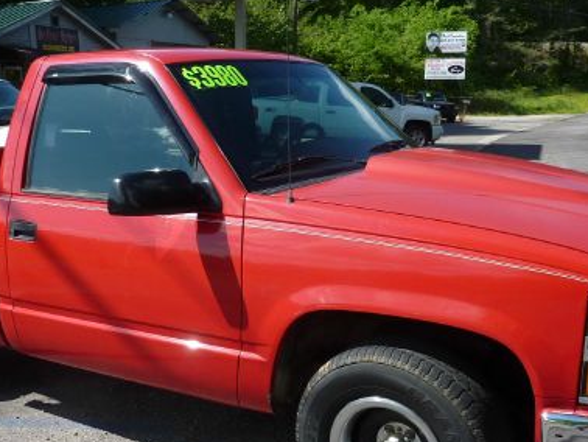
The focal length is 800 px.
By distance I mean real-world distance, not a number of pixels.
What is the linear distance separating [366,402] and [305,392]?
10.9 inches

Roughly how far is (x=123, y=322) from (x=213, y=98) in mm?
1060

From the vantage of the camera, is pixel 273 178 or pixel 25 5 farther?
pixel 25 5

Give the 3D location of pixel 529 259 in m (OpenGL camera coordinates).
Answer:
(0.76, -0.12, -2.63)

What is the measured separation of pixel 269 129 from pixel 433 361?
1.32m

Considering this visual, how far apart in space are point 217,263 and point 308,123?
3.29ft

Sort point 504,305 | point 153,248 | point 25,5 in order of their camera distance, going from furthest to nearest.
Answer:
point 25,5, point 153,248, point 504,305

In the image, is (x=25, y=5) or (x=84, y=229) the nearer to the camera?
(x=84, y=229)

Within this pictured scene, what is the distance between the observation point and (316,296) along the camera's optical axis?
2.95 m

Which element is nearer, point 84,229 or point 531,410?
point 531,410

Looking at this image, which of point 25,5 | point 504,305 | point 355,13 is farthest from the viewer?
point 355,13

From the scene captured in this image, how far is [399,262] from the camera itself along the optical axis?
9.19ft

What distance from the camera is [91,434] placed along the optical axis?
412cm

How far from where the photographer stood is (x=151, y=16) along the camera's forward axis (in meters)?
29.2

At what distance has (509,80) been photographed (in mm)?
73461

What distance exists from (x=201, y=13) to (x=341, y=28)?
27.2ft

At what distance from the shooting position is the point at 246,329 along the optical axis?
3156mm

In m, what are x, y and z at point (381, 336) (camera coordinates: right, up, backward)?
(0.33, -0.44, -3.01)

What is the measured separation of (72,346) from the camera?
3.71 meters

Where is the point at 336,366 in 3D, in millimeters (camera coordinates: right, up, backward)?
(160, -545, -2989)

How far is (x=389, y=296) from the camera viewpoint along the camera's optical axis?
2.82 m

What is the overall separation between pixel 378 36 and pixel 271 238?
43852 mm

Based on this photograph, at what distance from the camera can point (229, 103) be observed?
3.55 m
